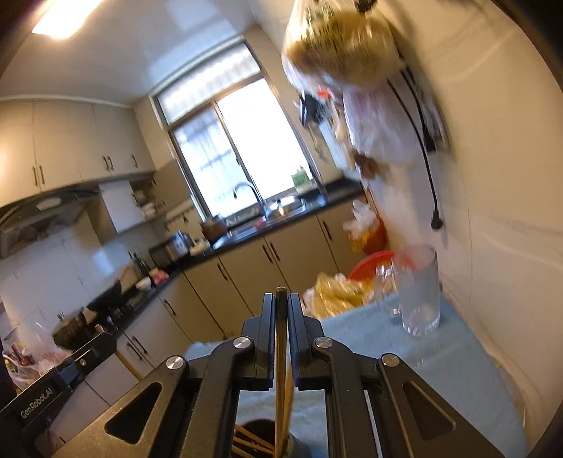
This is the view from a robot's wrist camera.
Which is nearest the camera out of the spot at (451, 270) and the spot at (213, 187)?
spot at (451, 270)
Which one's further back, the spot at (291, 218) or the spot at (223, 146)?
spot at (223, 146)
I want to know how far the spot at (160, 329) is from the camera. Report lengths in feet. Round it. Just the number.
4
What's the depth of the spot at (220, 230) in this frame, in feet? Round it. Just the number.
6
